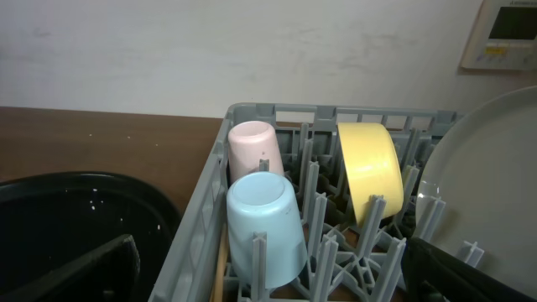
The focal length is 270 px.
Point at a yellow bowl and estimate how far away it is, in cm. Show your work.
Position in the image: (370, 155)
Edges: (346, 174), (397, 164)
Span in pixels = sqrt((397 - 346)**2 + (174 - 164)**2) = 52 px
True span ~ 5.0 cm
Depth = focal length * true span / span in pixels = 270 * 5.0 / 52 = 26.0 cm
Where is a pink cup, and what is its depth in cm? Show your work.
Position in the image: (252, 135)
Edges: (229, 153), (277, 146)
Span in pixels = sqrt((277 - 229)**2 + (153 - 146)**2) = 49 px
True span ~ 5.7 cm
Depth = focal length * true span / span in pixels = 270 * 5.7 / 49 = 31.4 cm
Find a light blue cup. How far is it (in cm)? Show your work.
Position in the image: (262, 200)
Edges: (229, 236), (300, 224)
Span in pixels = sqrt((300 - 229)**2 + (236 - 224)**2) = 72 px
True span ~ 6.1 cm
Depth = focal length * true span / span in pixels = 270 * 6.1 / 72 = 22.9 cm
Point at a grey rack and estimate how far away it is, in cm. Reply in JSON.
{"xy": [346, 264], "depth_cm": 27.7}
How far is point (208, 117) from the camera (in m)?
0.639
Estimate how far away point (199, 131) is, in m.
0.573
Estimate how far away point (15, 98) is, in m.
0.652
